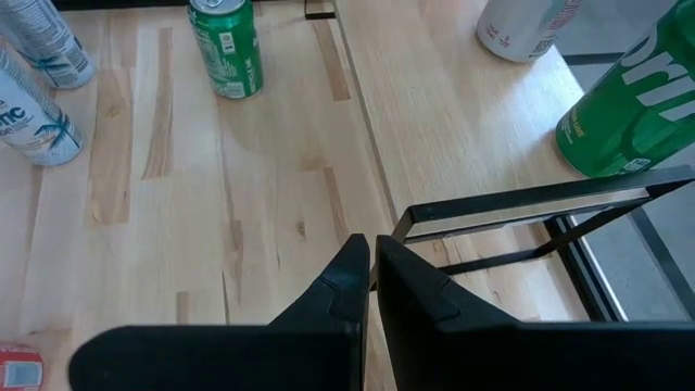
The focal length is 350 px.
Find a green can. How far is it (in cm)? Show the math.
Location: (220, 17)
Opposite edges: (201, 51), (258, 42)
Size in the image = √((258 - 201)² + (51 - 42)²) = 58 px
Real size ≈ 6.0 cm
Distance from the camera = focal length · real size / size in the image = 350 · 6.0 / 58 = 36.2 cm
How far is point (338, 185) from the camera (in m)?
0.401
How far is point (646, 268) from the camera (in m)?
1.307
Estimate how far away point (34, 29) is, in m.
0.350
